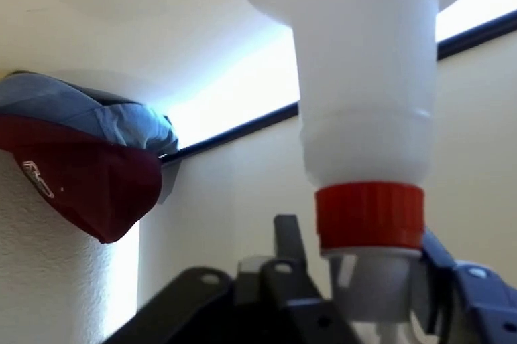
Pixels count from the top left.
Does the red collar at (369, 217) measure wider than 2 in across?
no
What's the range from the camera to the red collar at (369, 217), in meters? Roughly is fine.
roughly 0.14 m
